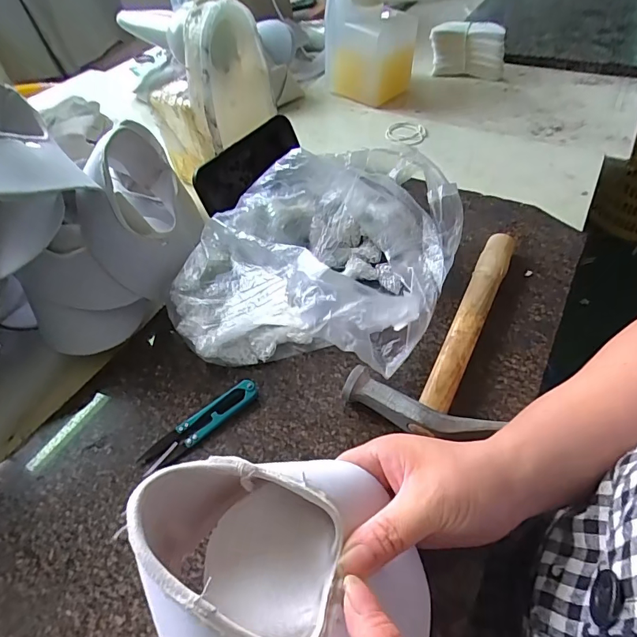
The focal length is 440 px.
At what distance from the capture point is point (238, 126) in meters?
0.55

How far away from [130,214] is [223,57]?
204mm

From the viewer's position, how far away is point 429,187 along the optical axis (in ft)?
1.43

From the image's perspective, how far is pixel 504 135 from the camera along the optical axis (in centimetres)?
69.0

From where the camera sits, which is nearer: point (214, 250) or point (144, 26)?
point (214, 250)

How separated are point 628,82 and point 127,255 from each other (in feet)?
3.07

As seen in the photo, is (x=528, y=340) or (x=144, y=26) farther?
(x=144, y=26)

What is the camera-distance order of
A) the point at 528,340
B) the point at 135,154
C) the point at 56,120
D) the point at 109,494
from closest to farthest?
the point at 109,494, the point at 528,340, the point at 135,154, the point at 56,120

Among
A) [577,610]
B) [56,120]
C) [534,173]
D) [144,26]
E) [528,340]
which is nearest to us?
[577,610]

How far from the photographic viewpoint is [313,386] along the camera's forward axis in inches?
14.35

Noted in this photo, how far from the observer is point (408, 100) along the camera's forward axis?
79.6cm

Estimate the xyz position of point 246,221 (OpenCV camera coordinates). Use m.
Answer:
(-0.070, -0.094, 0.425)

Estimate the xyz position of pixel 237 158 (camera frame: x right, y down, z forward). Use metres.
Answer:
(-0.108, -0.213, 0.582)

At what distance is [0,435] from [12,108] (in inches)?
11.05

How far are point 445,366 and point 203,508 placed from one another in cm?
20.6

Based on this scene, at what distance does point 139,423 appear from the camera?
1.156ft

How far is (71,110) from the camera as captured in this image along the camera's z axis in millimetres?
733

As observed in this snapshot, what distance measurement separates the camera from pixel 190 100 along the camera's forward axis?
1.607 ft

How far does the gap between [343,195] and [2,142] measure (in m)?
0.28

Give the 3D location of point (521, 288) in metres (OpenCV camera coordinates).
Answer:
(0.198, -0.029, 0.426)

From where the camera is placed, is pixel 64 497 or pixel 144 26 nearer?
pixel 64 497

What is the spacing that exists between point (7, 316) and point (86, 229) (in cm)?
11.7

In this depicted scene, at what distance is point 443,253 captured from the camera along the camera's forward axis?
0.42m
